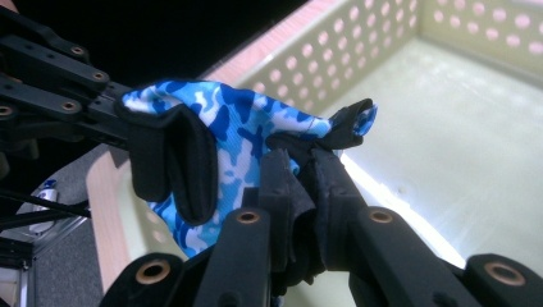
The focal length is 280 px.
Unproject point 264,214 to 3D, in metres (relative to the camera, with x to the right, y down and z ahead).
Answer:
(-0.002, 0.015, 0.069)

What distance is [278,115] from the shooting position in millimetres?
93

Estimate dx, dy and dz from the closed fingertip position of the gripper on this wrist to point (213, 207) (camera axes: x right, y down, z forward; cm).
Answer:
(-3.3, 1.7, 0.5)

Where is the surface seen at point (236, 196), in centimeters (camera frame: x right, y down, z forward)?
(-1.4, 1.7, 11.1)

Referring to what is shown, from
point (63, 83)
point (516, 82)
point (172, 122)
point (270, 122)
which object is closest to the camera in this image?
point (270, 122)

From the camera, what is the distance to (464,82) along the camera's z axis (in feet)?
0.720

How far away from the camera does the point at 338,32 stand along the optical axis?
0.207 m

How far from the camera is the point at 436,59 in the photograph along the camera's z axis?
0.783 feet

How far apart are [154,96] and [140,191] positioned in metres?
0.054

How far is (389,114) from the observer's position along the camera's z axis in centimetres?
22.9

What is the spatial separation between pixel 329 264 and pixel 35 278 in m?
1.536

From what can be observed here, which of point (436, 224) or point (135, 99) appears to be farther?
point (436, 224)

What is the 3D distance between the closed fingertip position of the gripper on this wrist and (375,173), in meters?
0.120

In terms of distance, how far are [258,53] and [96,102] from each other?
22.8 centimetres

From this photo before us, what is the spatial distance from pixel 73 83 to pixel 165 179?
2.80 inches

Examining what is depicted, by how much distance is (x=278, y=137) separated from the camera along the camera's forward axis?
0.315 feet

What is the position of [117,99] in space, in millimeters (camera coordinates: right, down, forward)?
(-75, -27, 135)

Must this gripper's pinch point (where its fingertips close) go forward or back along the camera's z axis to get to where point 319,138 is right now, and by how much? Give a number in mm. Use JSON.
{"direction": "back", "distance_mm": 19}

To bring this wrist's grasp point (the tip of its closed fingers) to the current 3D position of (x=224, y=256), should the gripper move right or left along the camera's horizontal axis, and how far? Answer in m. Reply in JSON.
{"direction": "left", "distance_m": 0.018}

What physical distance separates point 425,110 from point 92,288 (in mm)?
1213

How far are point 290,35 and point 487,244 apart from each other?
272mm

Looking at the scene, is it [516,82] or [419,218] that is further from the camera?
[516,82]

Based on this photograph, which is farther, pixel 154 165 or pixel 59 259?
pixel 59 259

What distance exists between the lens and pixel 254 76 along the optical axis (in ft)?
0.629

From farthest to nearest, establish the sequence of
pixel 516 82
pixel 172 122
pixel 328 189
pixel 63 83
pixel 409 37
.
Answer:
1. pixel 409 37
2. pixel 516 82
3. pixel 63 83
4. pixel 172 122
5. pixel 328 189

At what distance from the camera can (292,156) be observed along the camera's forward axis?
94 mm

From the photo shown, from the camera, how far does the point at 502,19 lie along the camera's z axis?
196 mm
